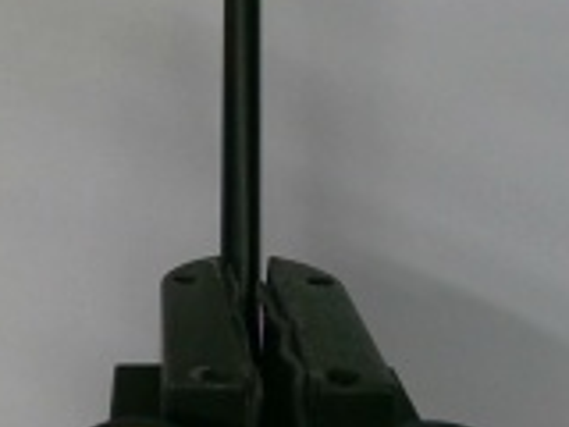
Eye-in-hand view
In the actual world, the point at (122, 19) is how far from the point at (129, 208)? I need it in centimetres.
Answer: ~4 centimetres.
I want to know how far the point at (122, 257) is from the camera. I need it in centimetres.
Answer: ~14 centimetres.
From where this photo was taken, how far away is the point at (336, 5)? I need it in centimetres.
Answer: ~15 centimetres.
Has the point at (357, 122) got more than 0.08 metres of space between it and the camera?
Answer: Yes.
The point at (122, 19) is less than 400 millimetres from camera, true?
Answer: Yes.
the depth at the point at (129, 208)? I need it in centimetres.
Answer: ~14 centimetres.
